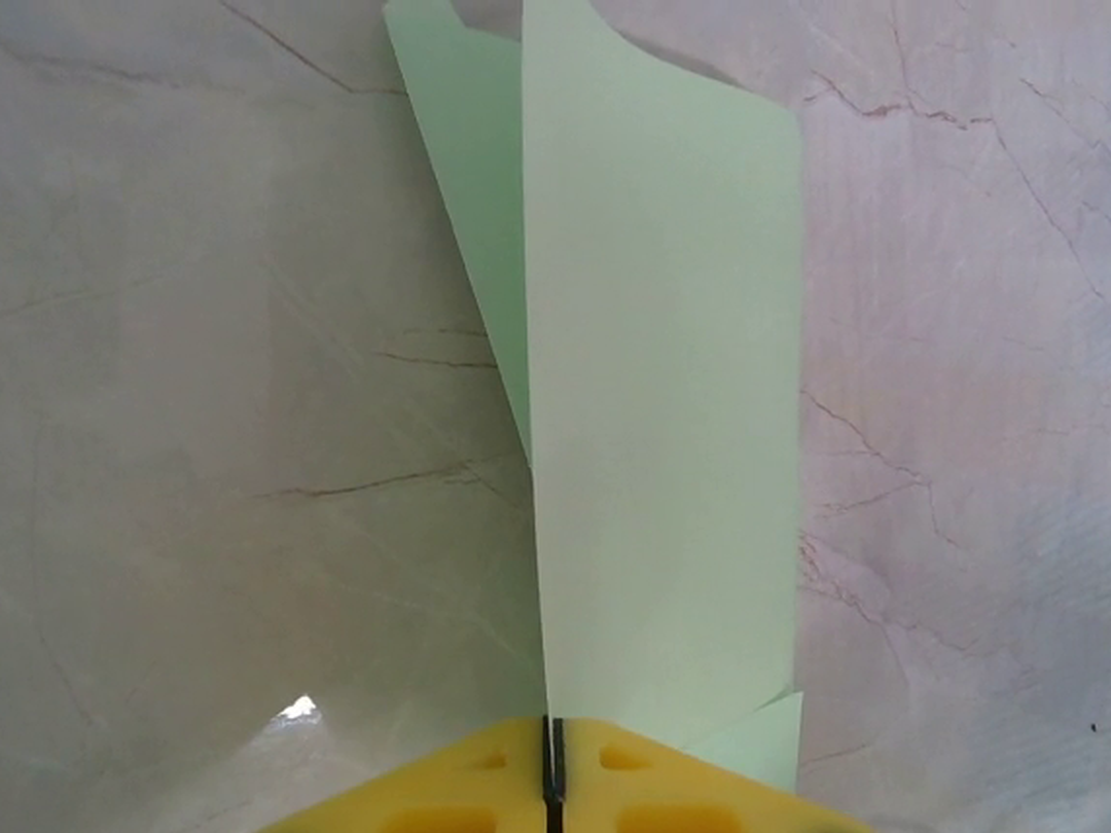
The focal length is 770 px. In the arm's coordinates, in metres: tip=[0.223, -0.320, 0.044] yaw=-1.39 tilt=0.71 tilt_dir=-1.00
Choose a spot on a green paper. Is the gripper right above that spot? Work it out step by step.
Green paper: at (462, 72)
Going straight down, the gripper lands at: (437, 676)
Gap right in the picture ≈ 0.006 m
Gap up in the picture ≈ 0.083 m
Picture right, in the arm's axes = (cos(yaw), sin(yaw)) = (cos(-1.39), sin(-1.39)) = (0.180, -0.984)
Picture up, in the arm's axes = (-sin(yaw), cos(yaw)) = (0.984, 0.180)
Move = gap right * picture right + gap up * picture up = 0.006 * (0.180, -0.984) + 0.083 * (0.984, 0.180) = (0.083, 0.009) m
Target = tip + move = (0.223, -0.320) + (0.083, 0.009) = (0.306, -0.311) m
Length of the move = sqrt(0.083^2 + 0.009^2) = 0.083 m
Lined up (within 0.02 m)? 0.083 >= 0.02, so no
